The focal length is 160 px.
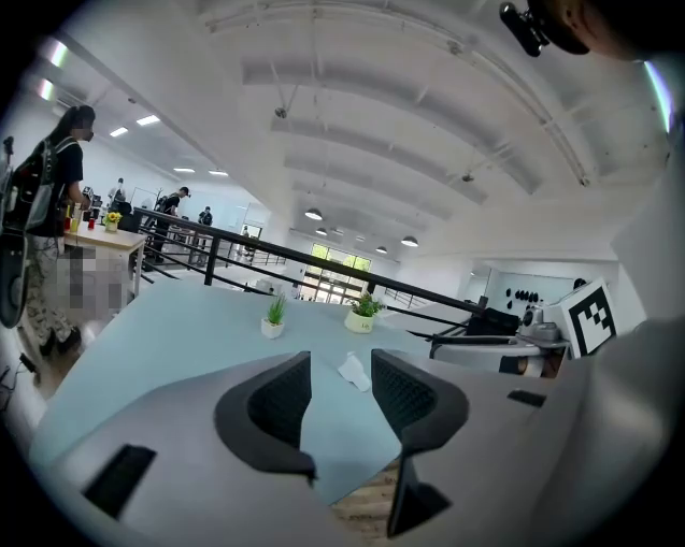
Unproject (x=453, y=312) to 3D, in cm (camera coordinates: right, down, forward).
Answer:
(200.4, 70.4, 258.2)

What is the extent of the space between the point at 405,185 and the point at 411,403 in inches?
191.31

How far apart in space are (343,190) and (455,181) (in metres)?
3.173

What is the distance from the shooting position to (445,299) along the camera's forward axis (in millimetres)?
1335

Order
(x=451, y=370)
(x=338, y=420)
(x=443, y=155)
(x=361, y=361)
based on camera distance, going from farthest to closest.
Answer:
(x=443, y=155)
(x=361, y=361)
(x=338, y=420)
(x=451, y=370)

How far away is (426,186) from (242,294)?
15.301 feet

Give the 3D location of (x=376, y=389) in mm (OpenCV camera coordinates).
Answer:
(21, 72, 87)

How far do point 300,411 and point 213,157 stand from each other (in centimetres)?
349.1

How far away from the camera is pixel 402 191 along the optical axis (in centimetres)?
418.4

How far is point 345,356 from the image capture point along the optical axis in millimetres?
461

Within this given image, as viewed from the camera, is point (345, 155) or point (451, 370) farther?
point (345, 155)

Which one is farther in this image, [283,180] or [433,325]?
[283,180]

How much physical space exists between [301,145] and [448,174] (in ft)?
11.869

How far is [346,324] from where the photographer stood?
2.291 ft

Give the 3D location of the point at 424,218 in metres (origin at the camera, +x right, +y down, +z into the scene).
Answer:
(2.719, -1.834, 4.953)

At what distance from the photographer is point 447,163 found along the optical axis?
8.863 feet

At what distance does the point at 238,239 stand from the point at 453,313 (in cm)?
332.4

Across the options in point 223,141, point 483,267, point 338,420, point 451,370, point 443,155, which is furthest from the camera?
point 483,267

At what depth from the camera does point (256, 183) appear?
339.7 cm

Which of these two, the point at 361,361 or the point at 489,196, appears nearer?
the point at 361,361

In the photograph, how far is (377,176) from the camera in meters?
3.946

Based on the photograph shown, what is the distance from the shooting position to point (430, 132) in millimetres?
2095

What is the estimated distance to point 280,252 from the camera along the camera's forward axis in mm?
1196
